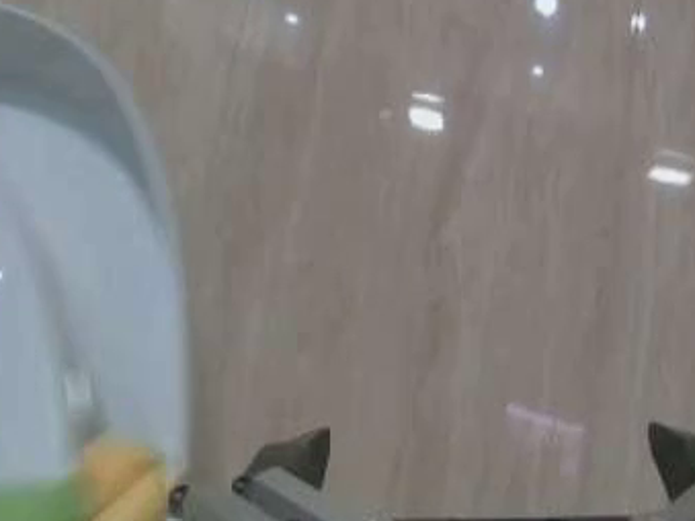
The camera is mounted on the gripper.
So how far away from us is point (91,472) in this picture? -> Point (91,472) sits about 0.171 metres away.
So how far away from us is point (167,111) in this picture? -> Point (167,111) sits about 0.560 metres away.
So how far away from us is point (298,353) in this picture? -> Point (298,353) sits about 0.505 metres away.
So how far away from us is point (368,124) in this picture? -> Point (368,124) sits about 0.519 metres away.
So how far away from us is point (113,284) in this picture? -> Point (113,284) sits about 0.236 metres away.
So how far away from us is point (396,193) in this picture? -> Point (396,193) sits about 0.505 metres away.
